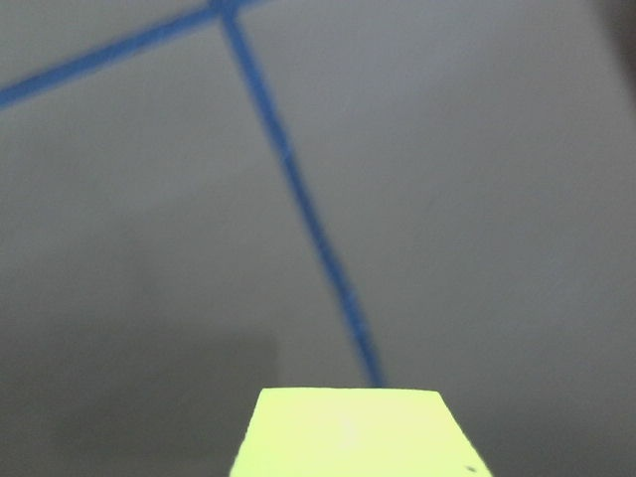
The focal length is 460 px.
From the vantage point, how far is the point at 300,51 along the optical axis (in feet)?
0.825

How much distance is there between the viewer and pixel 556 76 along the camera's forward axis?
264 millimetres

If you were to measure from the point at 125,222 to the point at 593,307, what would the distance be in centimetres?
26.3

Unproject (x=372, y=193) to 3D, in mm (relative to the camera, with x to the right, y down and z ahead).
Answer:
(29, -26, 253)

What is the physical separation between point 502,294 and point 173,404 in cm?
18.8

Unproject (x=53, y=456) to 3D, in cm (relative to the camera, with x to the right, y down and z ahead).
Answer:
(-13.7, 11.1, 23.7)

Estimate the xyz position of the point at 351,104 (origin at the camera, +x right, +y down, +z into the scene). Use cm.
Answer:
(1.8, -7.5, 25.3)

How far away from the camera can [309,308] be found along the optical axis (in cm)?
24.8

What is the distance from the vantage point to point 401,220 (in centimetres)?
25.4

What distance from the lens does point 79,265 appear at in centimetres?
23.9

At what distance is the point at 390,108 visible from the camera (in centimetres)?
25.6

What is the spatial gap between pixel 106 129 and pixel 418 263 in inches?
7.11

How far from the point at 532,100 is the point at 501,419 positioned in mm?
181

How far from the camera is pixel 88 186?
0.240 metres

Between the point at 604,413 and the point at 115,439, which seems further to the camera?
the point at 604,413

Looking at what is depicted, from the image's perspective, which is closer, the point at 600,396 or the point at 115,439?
the point at 115,439

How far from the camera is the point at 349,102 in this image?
0.831 ft

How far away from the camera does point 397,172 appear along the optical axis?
255mm

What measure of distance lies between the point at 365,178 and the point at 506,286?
0.100m

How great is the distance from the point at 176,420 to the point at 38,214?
0.423ft

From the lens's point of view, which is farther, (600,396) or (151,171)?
(600,396)
